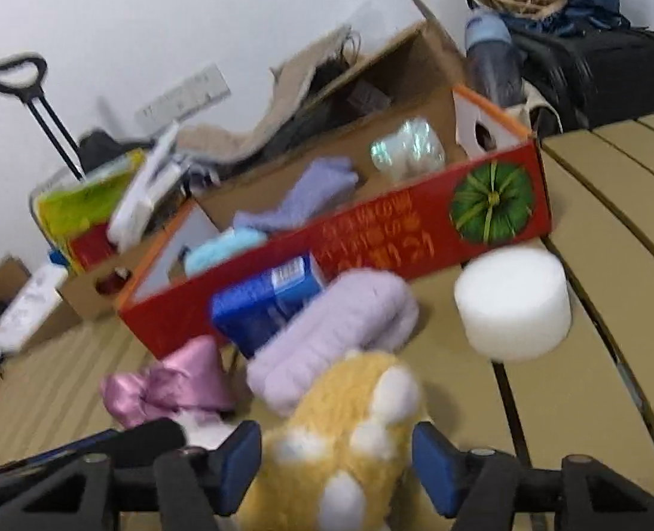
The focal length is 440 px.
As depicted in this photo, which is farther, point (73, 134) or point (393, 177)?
point (73, 134)

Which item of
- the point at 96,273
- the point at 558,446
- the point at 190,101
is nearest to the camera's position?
the point at 558,446

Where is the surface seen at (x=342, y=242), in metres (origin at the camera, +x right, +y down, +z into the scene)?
(0.009, -0.014, 0.280)

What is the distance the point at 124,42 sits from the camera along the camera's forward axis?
35.82 inches

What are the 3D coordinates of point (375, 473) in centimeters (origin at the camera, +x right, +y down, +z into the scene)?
(1.5, 6.3, 12.5)

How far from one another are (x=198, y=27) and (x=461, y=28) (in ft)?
1.891

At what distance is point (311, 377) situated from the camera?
220 mm

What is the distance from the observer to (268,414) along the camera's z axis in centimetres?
25.2

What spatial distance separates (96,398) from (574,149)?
50.7cm

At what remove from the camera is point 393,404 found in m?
0.139

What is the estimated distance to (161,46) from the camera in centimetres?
91.6

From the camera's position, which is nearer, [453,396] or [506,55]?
[453,396]

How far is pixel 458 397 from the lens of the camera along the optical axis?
20.1cm

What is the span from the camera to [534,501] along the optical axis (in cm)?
7.8

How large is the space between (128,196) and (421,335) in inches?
17.13

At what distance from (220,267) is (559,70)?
14.64 inches

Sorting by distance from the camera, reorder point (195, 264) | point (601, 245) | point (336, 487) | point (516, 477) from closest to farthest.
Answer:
point (516, 477) < point (336, 487) < point (601, 245) < point (195, 264)

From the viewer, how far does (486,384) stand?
200 mm

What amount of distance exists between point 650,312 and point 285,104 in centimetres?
50.2

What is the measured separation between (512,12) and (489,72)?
30.2 cm

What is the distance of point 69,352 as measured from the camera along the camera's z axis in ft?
1.713

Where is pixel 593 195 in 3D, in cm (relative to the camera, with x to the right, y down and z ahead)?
(20.6, -6.2, 30.1)
